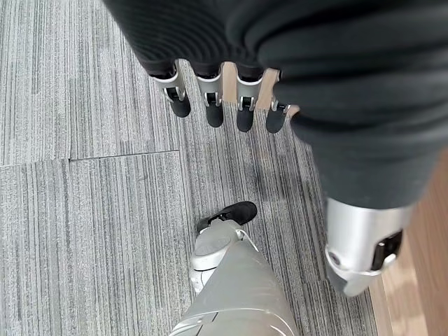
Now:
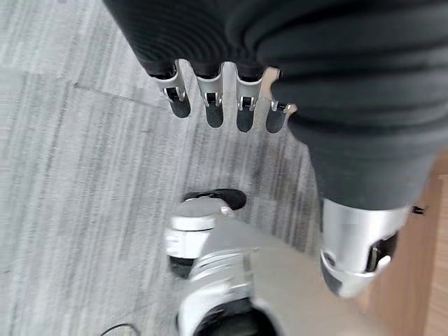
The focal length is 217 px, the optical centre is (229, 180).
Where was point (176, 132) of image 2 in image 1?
[170, 169]
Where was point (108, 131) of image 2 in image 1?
[110, 191]
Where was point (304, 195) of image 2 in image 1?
[313, 184]
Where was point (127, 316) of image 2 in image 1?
out of view
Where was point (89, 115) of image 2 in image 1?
[89, 183]
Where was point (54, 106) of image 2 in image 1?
[57, 185]
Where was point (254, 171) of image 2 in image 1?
[255, 177]
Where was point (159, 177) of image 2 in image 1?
[169, 216]
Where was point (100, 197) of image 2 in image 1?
[121, 253]
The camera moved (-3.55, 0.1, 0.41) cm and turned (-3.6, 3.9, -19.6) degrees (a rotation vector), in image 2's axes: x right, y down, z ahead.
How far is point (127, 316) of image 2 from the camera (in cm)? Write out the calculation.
Match in image 1: out of view, so can't triangulate
Depth by eye ≈ 56.7 cm
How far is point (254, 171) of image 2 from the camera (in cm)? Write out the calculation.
Match in image 1: (255, 177)
Lens distortion: small
Corrected for the turn = (255, 177) rotated by (3.6, -3.9, 19.6) degrees = (242, 170)
Shift in x = 242 − 254 = -12 px
Pixels from centre = 242 − 229 = 13 px
Depth = (focal length × move right − pixels from centre × move ahead) / shift = (217 × (-3.55) − 13 × 0.41) / (-12) = (-770.35 − 5.33) / (-12) = -775.68 / (-12) = 64.6 cm
